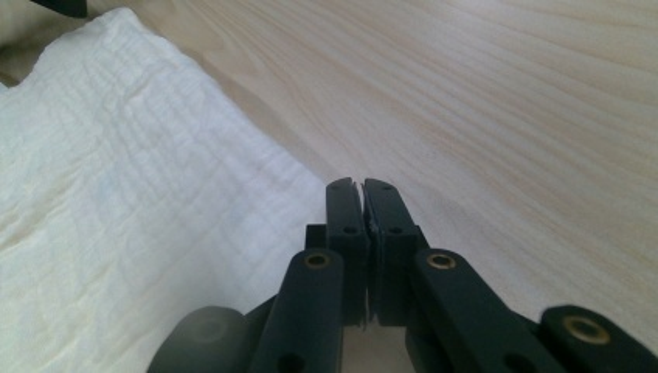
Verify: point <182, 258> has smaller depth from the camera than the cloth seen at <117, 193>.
Yep
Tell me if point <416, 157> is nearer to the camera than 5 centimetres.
Nope
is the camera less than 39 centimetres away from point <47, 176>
Yep
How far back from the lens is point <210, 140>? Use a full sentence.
The distance between the lens and point <210, 140> is 16.1 centimetres.
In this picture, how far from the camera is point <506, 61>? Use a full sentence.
Looking through the camera, point <506, 61> is about 14.4 centimetres away.
